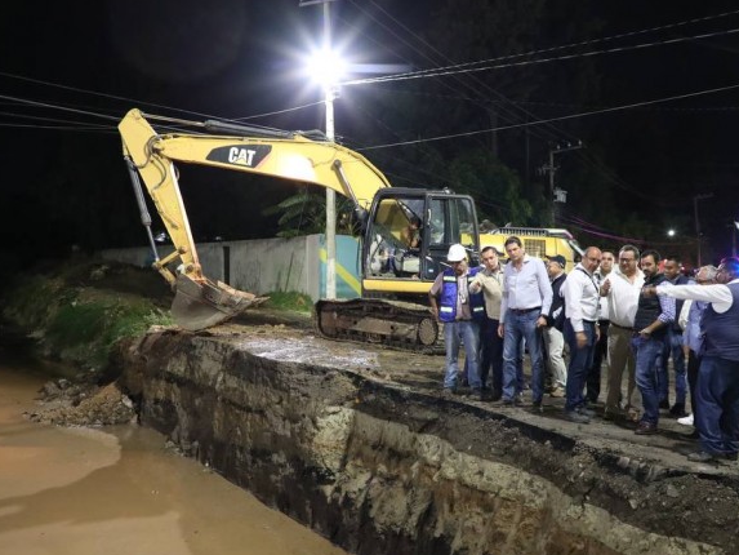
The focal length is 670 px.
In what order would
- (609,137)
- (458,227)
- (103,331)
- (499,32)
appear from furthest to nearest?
(609,137), (499,32), (103,331), (458,227)

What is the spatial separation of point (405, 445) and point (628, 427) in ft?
6.81

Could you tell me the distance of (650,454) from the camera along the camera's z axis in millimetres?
4917

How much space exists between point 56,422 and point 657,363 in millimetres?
9143

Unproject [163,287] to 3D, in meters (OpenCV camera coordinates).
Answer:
(-7.72, 0.37, 24.72)

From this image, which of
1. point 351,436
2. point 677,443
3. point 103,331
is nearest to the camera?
point 677,443

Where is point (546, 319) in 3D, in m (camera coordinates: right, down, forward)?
(1.72, 0.41, 6.53)

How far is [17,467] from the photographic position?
27.9 feet

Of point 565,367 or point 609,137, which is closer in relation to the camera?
point 565,367

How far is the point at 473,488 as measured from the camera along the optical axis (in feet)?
18.7

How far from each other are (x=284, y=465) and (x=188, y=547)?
1.53 metres

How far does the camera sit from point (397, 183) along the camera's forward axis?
26.7 metres

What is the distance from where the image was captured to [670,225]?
139 ft

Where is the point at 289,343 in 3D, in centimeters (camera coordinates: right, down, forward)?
(-130, 108, 1075)

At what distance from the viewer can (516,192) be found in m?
26.9

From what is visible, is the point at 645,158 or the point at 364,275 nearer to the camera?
the point at 364,275

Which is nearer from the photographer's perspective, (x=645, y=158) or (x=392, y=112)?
(x=392, y=112)

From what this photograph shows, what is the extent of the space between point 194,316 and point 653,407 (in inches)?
283

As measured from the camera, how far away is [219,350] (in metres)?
9.82

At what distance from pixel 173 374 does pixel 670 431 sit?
7368 mm

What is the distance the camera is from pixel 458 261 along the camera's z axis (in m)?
7.07

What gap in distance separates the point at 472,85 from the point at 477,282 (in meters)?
26.0

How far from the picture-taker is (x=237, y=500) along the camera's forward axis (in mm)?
7954
